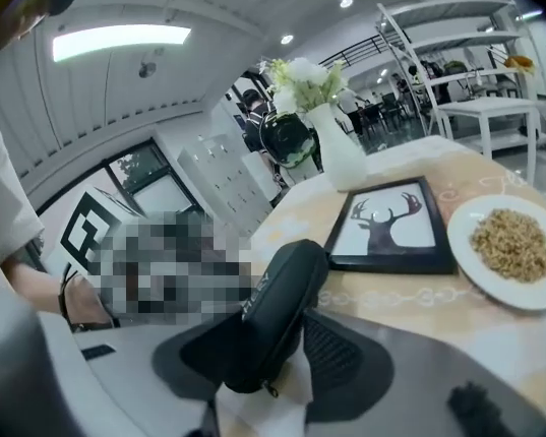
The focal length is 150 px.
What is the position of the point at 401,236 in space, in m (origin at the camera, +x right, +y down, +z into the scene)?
(0.152, 0.018, 0.150)

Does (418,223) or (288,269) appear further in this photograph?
(418,223)

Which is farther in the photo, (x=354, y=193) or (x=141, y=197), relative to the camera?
(x=141, y=197)

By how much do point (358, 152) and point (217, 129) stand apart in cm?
340.6

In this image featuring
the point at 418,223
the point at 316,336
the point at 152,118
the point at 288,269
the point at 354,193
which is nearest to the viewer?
the point at 316,336

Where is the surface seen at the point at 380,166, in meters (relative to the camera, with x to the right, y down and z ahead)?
(0.295, -0.150, 0.364)

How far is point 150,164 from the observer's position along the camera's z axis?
217.3cm

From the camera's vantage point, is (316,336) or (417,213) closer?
(316,336)

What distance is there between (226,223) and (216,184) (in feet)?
2.285

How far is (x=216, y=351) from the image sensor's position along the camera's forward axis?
0.063 m

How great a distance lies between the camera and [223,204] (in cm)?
232.1

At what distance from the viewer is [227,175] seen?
2.421 meters

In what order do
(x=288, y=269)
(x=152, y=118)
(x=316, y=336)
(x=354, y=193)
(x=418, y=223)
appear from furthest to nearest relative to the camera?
(x=152, y=118)
(x=354, y=193)
(x=418, y=223)
(x=288, y=269)
(x=316, y=336)

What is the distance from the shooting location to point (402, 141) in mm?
2150

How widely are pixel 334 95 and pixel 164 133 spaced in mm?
2939

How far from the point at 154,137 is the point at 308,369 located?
336.0cm

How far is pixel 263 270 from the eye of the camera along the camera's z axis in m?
0.268

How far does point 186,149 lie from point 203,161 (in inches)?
11.88

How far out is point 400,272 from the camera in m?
0.121

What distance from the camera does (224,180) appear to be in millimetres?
2361

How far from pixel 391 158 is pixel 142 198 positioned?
9.606 feet

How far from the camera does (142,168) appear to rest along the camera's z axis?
2.070 metres

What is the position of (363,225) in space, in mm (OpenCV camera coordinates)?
(133, 8, 206)
